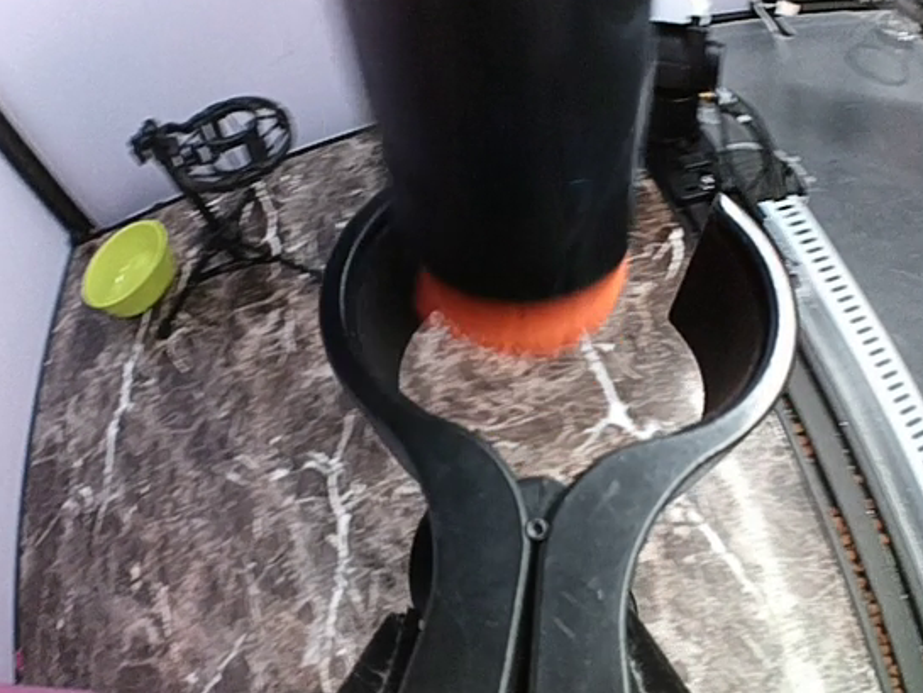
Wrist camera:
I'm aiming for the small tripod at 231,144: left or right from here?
Left!
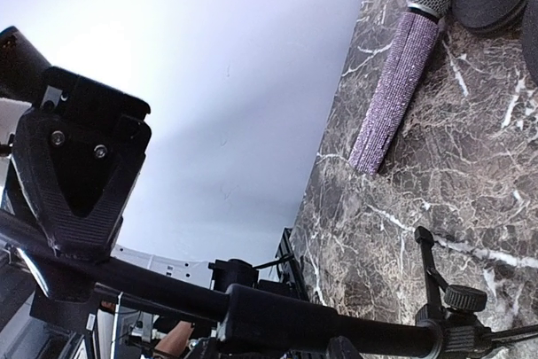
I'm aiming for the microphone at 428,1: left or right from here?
Right!
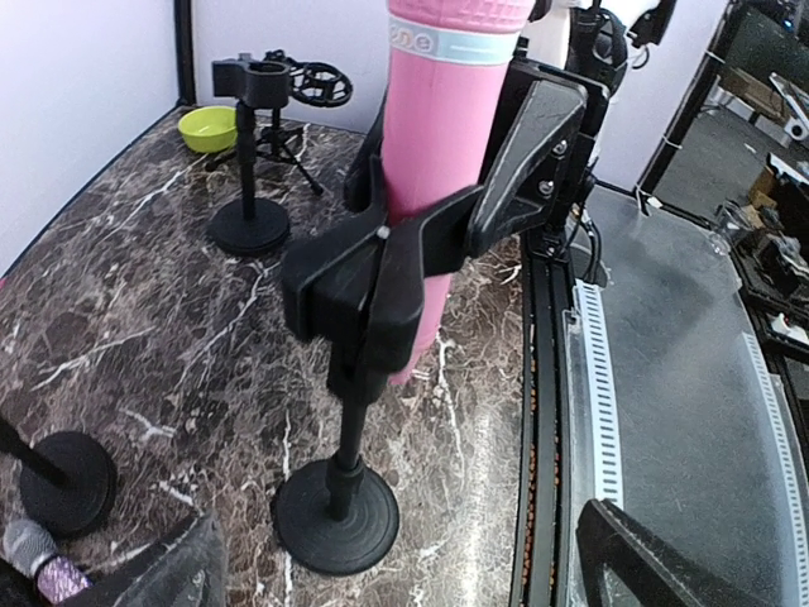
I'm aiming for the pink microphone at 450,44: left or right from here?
Right!
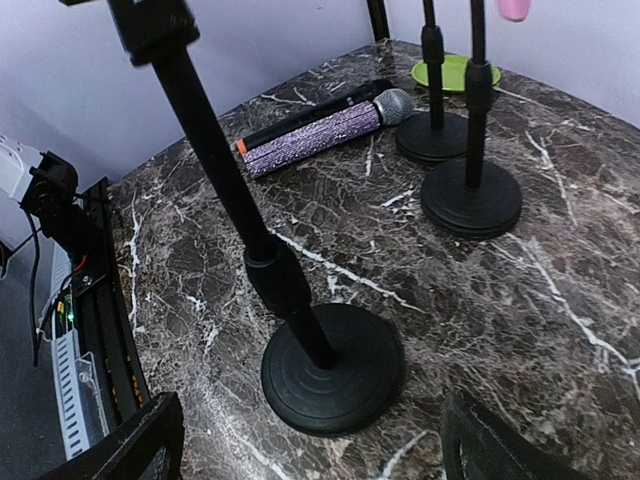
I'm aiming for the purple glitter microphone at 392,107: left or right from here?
Right!
